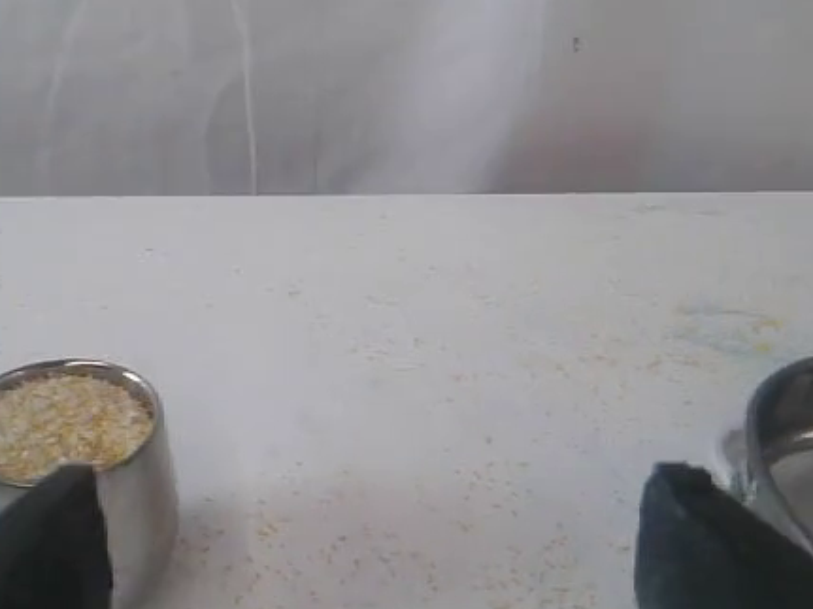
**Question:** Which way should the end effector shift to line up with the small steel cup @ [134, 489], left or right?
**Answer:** left

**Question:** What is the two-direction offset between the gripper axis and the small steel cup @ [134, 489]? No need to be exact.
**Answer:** left by 7 cm, down by 10 cm

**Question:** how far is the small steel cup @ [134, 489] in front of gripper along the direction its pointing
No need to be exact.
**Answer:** 16 cm

